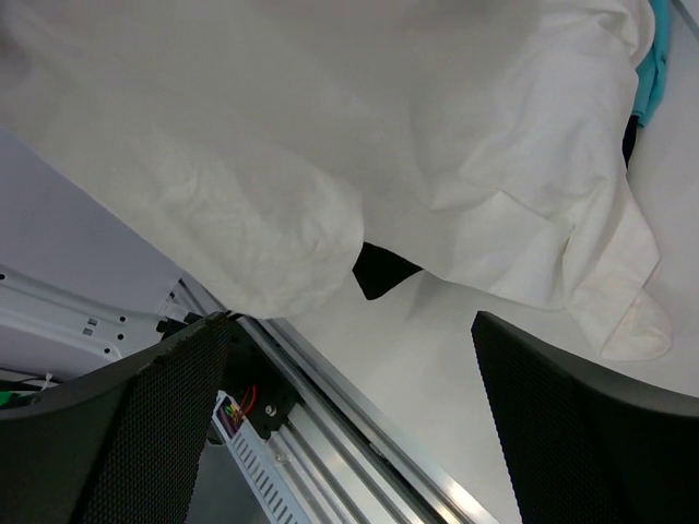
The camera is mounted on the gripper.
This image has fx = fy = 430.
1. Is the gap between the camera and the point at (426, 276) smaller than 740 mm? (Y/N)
Y.
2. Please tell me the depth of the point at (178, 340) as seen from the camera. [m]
0.115 m from the camera.
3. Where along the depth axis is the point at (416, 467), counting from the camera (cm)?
Roughly 39.0 cm from the viewpoint.
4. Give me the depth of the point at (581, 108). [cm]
Around 32.3 cm.
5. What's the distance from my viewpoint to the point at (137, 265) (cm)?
Depth: 74.1 cm.
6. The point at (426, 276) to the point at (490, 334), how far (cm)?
34.2 cm or so.
